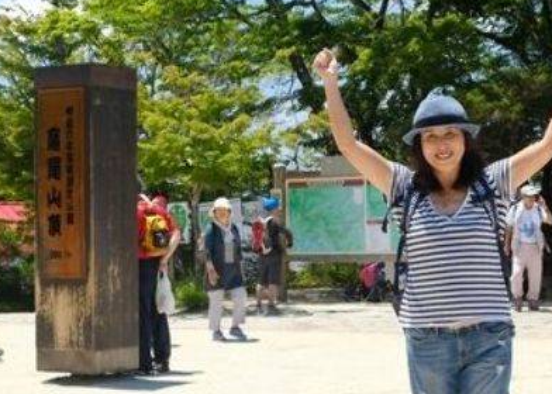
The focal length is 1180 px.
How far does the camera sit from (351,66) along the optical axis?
25480mm

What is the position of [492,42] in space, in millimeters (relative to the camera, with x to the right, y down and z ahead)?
(4788, -3408, 26433)

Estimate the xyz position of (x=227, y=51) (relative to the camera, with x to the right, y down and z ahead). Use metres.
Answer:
(-1.14, -3.42, 27.86)

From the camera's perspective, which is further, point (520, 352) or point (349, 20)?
point (349, 20)

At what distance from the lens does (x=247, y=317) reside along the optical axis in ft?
61.1

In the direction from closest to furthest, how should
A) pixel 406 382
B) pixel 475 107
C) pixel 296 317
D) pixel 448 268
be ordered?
pixel 448 268
pixel 406 382
pixel 296 317
pixel 475 107

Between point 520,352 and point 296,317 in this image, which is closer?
point 520,352

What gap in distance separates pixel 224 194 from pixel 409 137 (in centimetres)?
2298

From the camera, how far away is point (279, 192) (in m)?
21.1

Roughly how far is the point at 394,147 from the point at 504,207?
71.6ft

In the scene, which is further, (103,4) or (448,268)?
(103,4)

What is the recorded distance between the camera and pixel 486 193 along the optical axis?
434 centimetres

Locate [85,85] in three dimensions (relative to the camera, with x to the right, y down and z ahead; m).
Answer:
(-1.67, -0.98, 10.33)

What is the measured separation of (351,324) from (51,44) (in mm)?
12358

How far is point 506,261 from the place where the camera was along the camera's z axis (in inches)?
173

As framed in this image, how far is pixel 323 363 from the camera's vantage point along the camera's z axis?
11283 mm

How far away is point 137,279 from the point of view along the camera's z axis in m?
10.7

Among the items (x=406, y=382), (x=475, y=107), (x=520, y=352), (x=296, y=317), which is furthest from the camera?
(x=475, y=107)

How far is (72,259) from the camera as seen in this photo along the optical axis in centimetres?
1030

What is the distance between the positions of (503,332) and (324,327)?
11837 millimetres

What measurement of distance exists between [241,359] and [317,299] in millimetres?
11047

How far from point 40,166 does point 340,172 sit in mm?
11937

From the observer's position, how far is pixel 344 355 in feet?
39.5
